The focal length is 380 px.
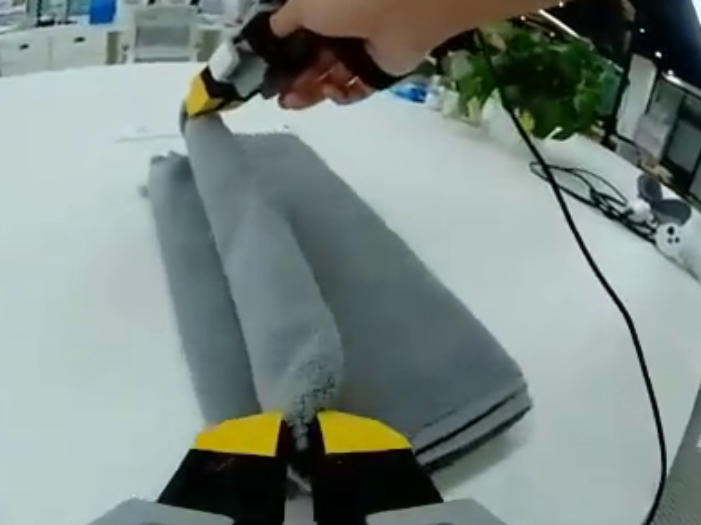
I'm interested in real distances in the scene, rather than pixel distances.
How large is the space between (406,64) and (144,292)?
0.222 m

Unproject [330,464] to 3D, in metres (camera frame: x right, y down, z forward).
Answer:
(-0.004, 0.046, 0.079)

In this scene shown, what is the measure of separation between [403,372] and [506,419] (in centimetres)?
6.0

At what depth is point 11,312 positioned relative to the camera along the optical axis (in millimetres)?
164

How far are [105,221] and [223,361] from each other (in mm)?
171

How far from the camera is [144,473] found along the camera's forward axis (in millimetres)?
129

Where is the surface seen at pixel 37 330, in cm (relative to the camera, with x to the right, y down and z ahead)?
(-17.7, 4.3, 16.3)

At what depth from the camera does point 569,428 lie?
0.656 feet

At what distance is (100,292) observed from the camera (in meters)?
0.203

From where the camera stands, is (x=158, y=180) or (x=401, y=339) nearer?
(x=401, y=339)

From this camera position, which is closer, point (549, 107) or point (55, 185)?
point (55, 185)

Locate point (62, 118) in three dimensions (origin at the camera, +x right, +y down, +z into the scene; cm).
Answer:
(-42.1, -20.8, 42.0)

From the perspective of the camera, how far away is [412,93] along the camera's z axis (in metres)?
0.934

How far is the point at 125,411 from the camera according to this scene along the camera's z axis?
0.150 metres

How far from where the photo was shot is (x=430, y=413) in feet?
0.548

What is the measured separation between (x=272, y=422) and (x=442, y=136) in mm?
686

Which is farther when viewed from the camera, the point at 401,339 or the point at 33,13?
the point at 33,13

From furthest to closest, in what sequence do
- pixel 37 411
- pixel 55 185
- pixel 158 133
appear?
1. pixel 158 133
2. pixel 55 185
3. pixel 37 411

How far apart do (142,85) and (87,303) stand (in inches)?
24.21

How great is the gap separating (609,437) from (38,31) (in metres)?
3.035

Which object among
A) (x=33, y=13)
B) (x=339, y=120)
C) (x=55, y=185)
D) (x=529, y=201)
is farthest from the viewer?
(x=33, y=13)

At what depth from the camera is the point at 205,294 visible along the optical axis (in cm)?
21.5

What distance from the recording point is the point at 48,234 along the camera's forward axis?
22.7 cm
